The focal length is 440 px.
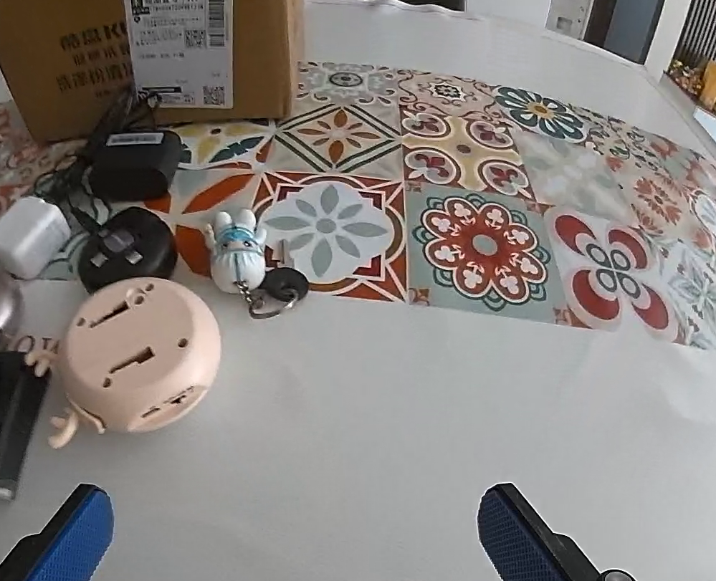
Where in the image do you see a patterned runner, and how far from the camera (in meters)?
[504, 213], 0.271 meters

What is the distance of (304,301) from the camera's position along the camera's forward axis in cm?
21.5

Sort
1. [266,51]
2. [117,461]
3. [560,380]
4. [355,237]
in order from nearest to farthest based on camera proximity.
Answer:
[117,461]
[560,380]
[355,237]
[266,51]

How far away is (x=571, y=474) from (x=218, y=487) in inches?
6.12

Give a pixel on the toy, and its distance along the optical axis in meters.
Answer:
[139, 363], 0.150 meters

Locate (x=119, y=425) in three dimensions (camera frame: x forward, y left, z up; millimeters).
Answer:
(142, 89, -49)

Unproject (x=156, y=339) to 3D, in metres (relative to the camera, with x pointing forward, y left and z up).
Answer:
(0.158, 0.078, -0.017)

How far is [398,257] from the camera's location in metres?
0.238

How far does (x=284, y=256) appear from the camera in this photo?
0.228 meters

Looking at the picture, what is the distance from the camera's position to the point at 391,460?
17.1 centimetres

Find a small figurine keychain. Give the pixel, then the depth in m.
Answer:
(239, 256), 0.196 m

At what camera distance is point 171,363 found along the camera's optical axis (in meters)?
0.152

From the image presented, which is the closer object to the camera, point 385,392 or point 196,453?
point 196,453

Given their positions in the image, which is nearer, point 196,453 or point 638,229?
point 196,453

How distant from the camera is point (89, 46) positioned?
24.5 centimetres

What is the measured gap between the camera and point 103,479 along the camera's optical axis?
152 millimetres

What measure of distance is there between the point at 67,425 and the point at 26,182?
0.825ft

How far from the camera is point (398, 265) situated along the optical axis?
0.234 metres

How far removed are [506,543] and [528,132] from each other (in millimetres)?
341

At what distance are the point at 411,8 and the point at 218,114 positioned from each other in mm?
430
